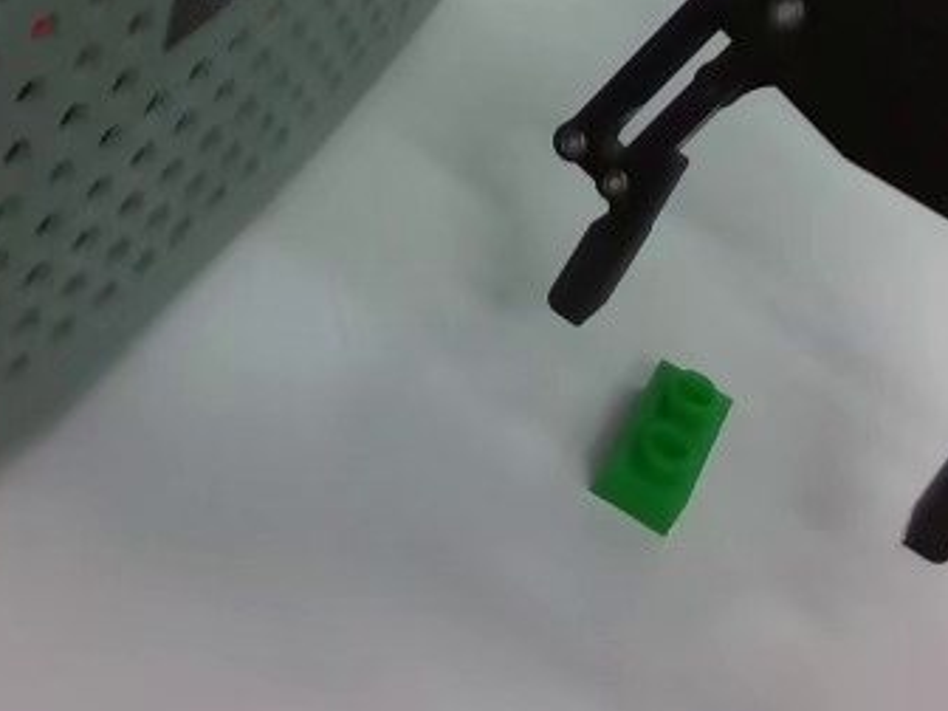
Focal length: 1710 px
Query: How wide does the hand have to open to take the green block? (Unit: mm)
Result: 15 mm
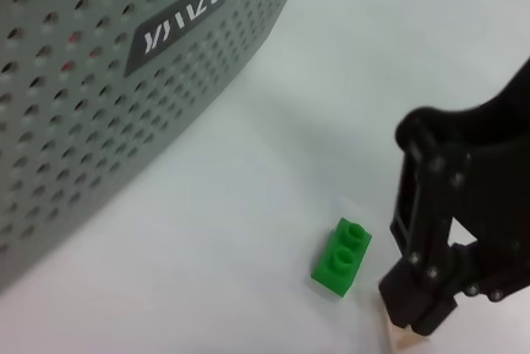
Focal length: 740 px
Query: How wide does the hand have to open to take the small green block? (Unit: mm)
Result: 16 mm
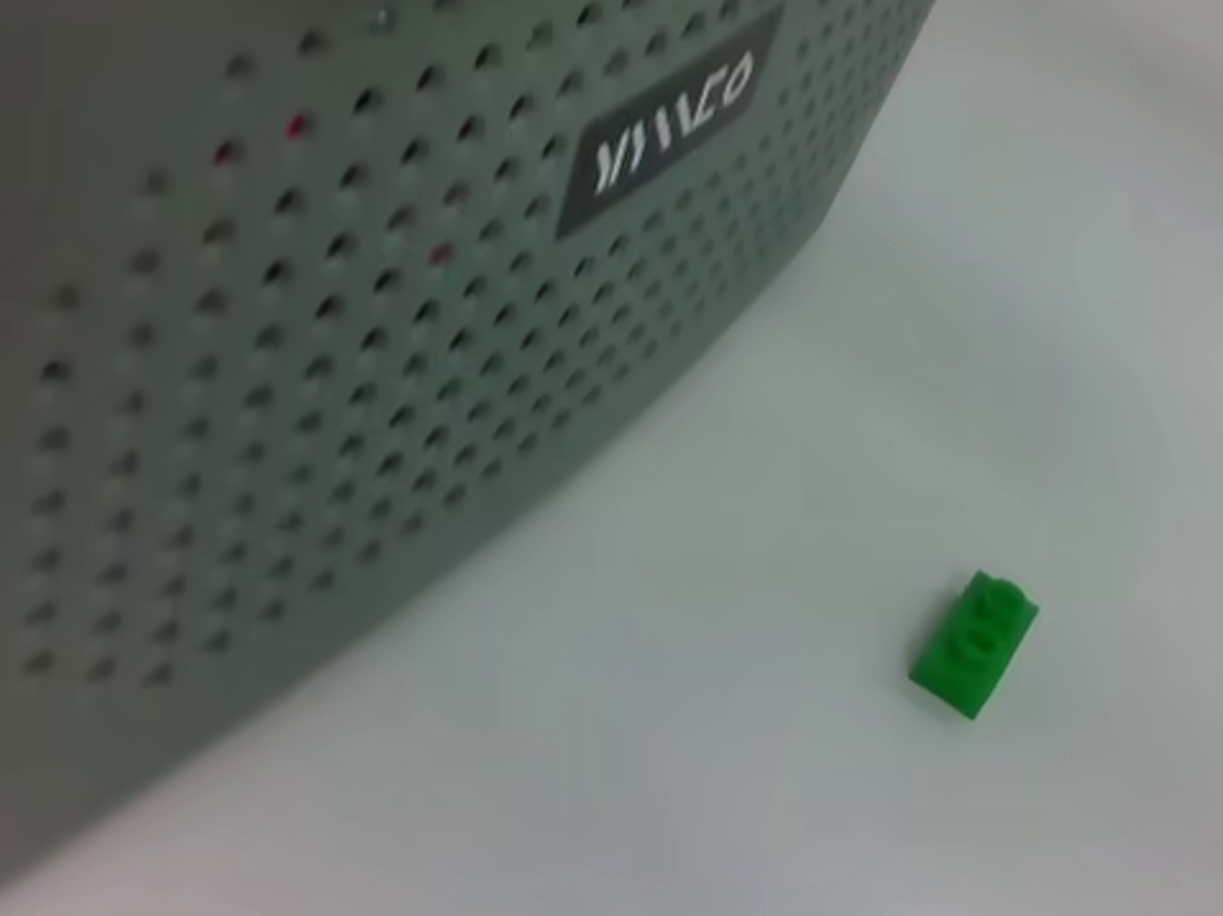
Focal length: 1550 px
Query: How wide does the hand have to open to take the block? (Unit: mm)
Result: 16 mm
